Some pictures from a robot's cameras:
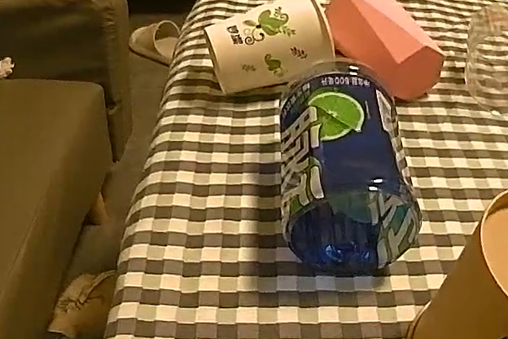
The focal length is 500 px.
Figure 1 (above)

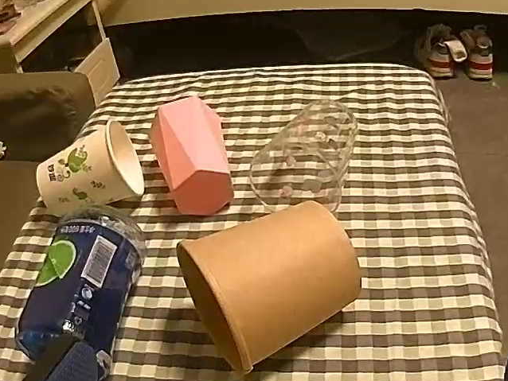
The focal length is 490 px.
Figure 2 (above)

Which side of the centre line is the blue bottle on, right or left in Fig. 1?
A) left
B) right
B)
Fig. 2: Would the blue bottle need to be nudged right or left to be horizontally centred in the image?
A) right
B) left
A)
